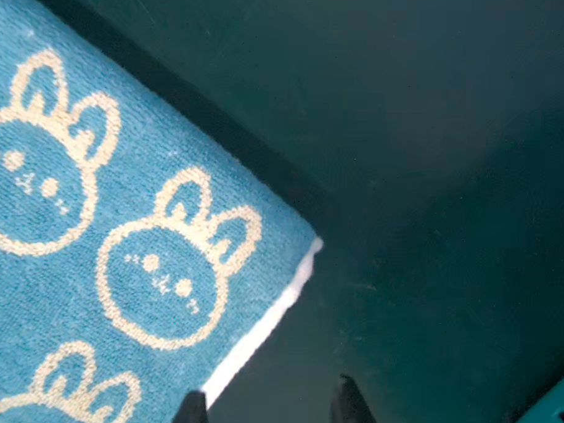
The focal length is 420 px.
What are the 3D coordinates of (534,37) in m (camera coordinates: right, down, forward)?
(0.100, -0.065, 0.168)

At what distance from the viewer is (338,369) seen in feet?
0.594

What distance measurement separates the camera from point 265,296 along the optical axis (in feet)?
0.524

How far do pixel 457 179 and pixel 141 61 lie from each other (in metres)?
0.130

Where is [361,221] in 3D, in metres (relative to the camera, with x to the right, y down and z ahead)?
(0.031, 0.003, 0.170)

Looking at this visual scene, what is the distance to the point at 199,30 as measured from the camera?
0.472 ft

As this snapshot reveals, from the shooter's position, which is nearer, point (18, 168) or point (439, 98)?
point (18, 168)

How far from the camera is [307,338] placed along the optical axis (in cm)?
17.6

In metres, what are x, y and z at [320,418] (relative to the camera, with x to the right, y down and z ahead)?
(0.015, 0.081, 0.184)

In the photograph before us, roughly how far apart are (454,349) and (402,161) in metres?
0.081

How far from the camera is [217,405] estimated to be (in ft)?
0.570

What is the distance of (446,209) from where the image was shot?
17.6 centimetres

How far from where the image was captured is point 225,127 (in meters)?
0.152

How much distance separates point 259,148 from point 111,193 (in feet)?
0.182

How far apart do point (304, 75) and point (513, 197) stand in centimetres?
10.0

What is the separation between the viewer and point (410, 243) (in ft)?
0.577

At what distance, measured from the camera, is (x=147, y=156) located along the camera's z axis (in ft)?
0.468

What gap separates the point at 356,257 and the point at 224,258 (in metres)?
0.054

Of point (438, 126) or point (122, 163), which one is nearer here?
point (122, 163)

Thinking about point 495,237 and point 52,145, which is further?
point 495,237

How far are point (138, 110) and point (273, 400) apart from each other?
0.122 meters
